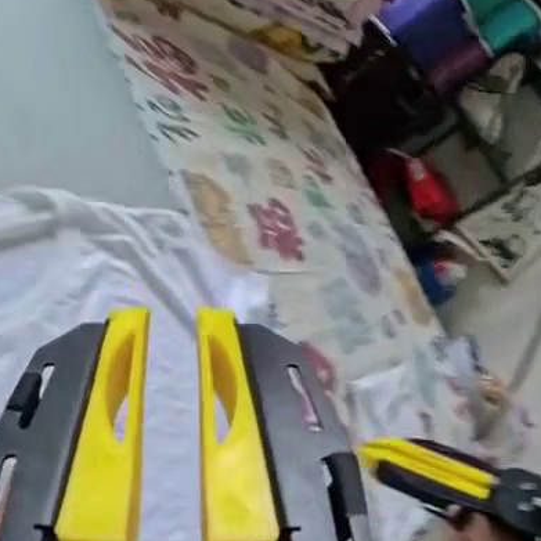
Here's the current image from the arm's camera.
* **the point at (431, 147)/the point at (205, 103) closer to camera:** The point at (205, 103).
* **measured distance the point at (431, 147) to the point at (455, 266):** 0.7 meters.
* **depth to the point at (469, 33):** 1.5 meters.
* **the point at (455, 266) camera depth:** 2.0 meters.
